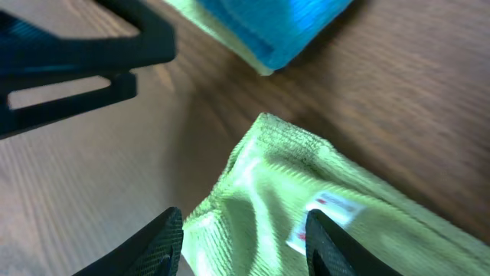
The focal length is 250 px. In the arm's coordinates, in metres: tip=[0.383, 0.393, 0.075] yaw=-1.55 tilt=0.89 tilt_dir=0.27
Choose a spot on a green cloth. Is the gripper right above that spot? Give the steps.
Green cloth: pixel (286, 165)
Going straight down, the gripper lands at: (265, 233)
Error right in the picture ≈ 0.014 m
Error up in the picture ≈ 0.034 m
Picture right, in the arm's axes = (cos(yaw), sin(yaw)) = (cos(-1.55), sin(-1.55)) = (0.021, -1.000)
Picture up, in the arm's axes = (-sin(yaw), cos(yaw)) = (1.000, 0.021)
Move = error right × picture right + error up × picture up = 0.014 × (0.021, -1.000) + 0.034 × (1.000, 0.021) = (0.034, -0.013) m
Goal = tip + move = (0.383, 0.393) + (0.034, -0.013) = (0.417, 0.380) m
Distance to move = √(0.034² + (-0.013)²) = 0.036 m
Lined up (within 0.02 m)? 0.036 ≥ 0.02, so no
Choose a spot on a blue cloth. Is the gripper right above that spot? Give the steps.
Blue cloth: pixel (276, 25)
Going straight down, the gripper lands at: (265, 233)
Error right in the picture ≈ 0.015 m
Error up in the picture ≈ 0.133 m
Picture right, in the arm's axes = (cos(yaw), sin(yaw)) = (cos(-1.55), sin(-1.55)) = (0.021, -1.000)
Picture up, in the arm's axes = (-sin(yaw), cos(yaw)) = (1.000, 0.021)
Move = error right × picture right + error up × picture up = 0.015 × (0.021, -1.000) + 0.133 × (1.000, 0.021) = (0.133, -0.012) m
Goal = tip + move = (0.383, 0.393) + (0.133, -0.012) = (0.516, 0.381) m
Distance to move = √(0.133² + (-0.012)²) = 0.134 m
Lined up (within 0.02 m)? 0.134 ≥ 0.02, so no
